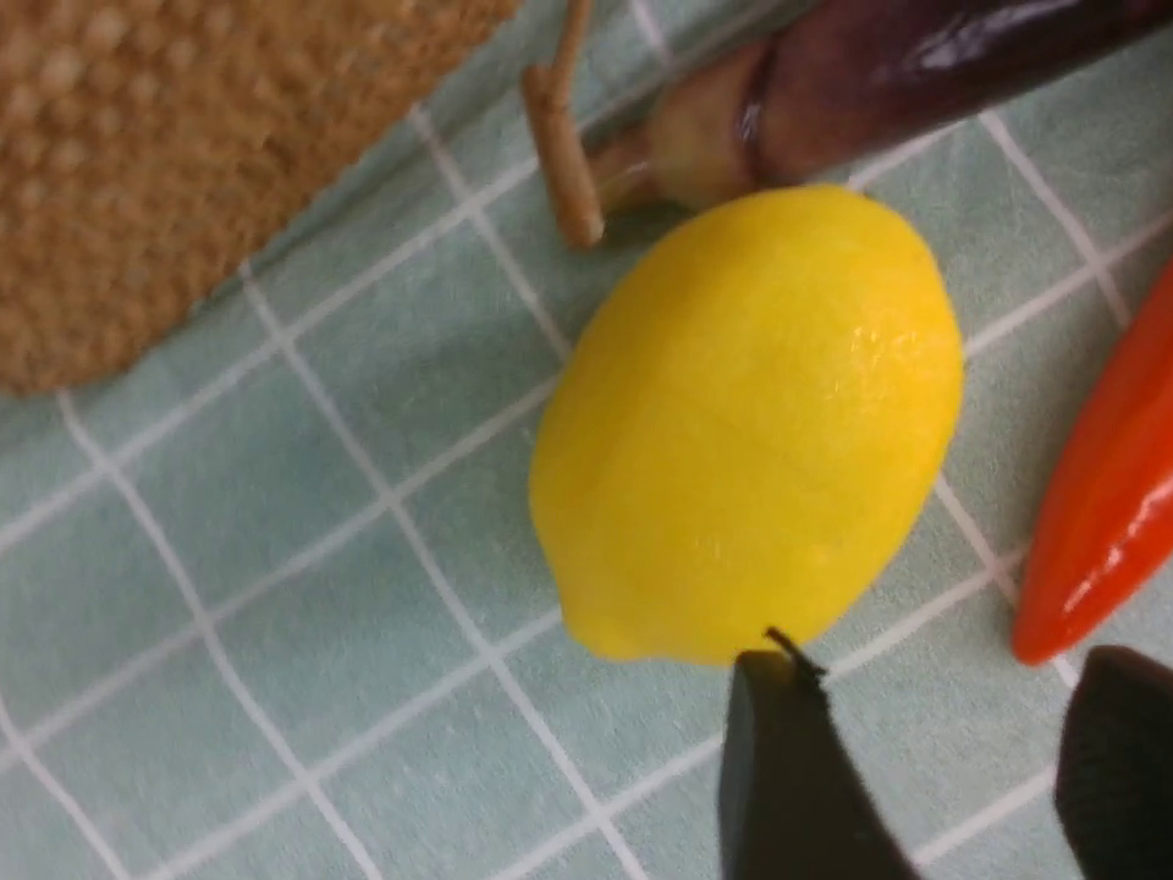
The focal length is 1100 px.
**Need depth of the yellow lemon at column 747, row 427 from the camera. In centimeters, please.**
16.1 centimeters

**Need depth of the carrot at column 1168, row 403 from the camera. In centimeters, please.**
19.6 centimeters

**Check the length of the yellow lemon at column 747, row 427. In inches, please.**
3.3 inches

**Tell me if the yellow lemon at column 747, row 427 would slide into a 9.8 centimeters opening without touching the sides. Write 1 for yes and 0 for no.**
1

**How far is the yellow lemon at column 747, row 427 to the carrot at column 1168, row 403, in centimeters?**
8.9 centimeters

